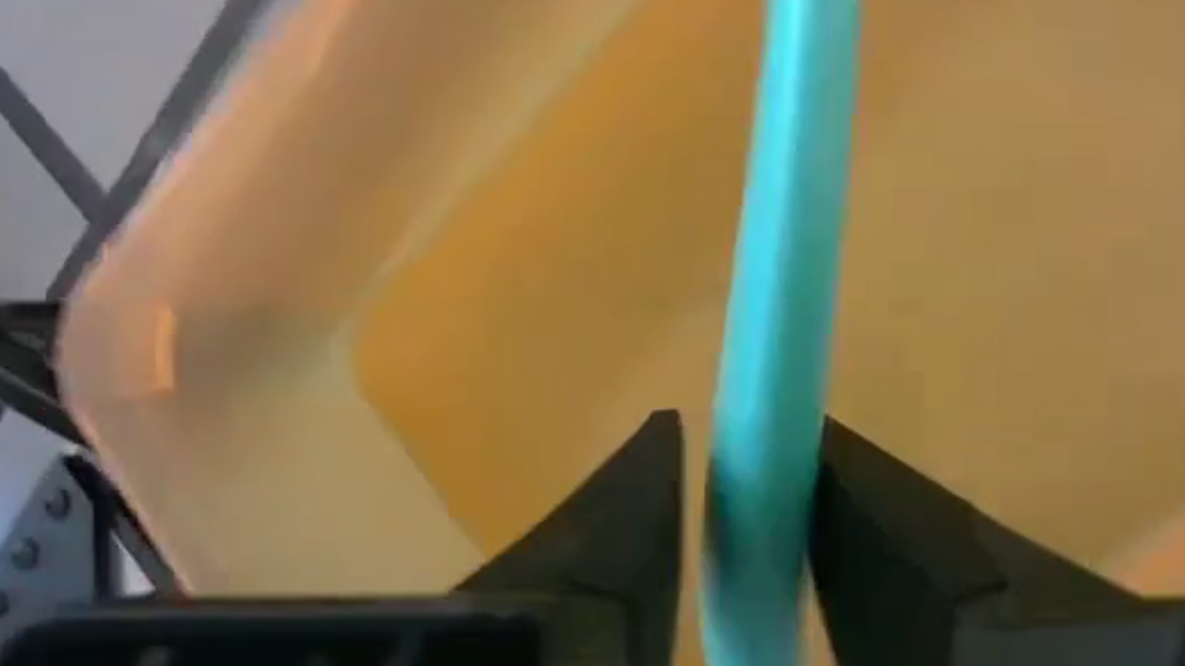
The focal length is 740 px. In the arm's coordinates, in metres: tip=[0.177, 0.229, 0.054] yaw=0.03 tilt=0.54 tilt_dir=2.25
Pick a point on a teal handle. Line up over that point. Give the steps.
Teal handle: pixel (758, 445)
Spot straight below the gripper: (742, 443)
Gap right in the picture ≈ 0.007 m
Gap up in the picture ≈ 0.003 m
Picture right, in the arm's axes = (cos(yaw), sin(yaw)) = (cos(0.03), sin(0.03)) = (1.000, 0.030)
Picture up, in the arm's axes = (-sin(yaw), cos(yaw)) = (-0.030, 1.000)
Move = gap right · picture right + gap up · picture up = 0.007 · (1.000, 0.030) + 0.003 · (-0.030, 1.000) = (0.007, 0.003) m
New position = tip + move = (0.177, 0.229) + (0.007, 0.003) = (0.184, 0.232) m
Distance to move = √(0.007² + 0.003²) = 0.008 m
Lined up before moving (within 0.02 m)? 0.008 < 0.02, so yes
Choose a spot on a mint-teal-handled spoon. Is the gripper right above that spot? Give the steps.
Mint-teal-handled spoon: pixel (776, 284)
Spot straight below the gripper: (742, 443)
Gap right in the picture ≈ 0.010 m
Gap up in the picture ≈ 0.022 m
Picture right, in the arm's axes = (cos(yaw), sin(yaw)) = (cos(0.03), sin(0.03)) = (1.000, 0.030)
Picture up, in the arm's axes = (-sin(yaw), cos(yaw)) = (-0.030, 1.000)
Move = gap right · picture right + gap up · picture up = 0.010 · (1.000, 0.030) + 0.022 · (-0.030, 1.000) = (0.009, 0.022) m
New position = tip + move = (0.177, 0.229) + (0.009, 0.022) = (0.186, 0.251) m
Distance to move = √(0.009² + 0.022²) = 0.024 m
Lined up (within 0.02 m)? 0.024 ≥ 0.02, so no
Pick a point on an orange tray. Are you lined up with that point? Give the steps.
Orange tray: pixel (1080, 239)
Spot straight below the gripper: (742, 443)
Gap right in the picture ≈ 0.054 m
Gap up in the picture ≈ 0.036 m
Picture right, in the arm's axes = (cos(yaw), sin(yaw)) = (cos(0.03), sin(0.03)) = (1.000, 0.030)
Picture up, in the arm's axes = (-sin(yaw), cos(yaw)) = (-0.030, 1.000)
Move = gap right · picture right + gap up · picture up = 0.054 · (1.000, 0.030) + 0.036 · (-0.030, 1.000) = (0.053, 0.038) m
New position = tip + move = (0.177, 0.229) + (0.053, 0.038) = (0.230, 0.267) m
Distance to move = √(0.053² + 0.038²) = 0.065 m
Lined up (within 0.02 m)? 0.065 ≥ 0.02, so no
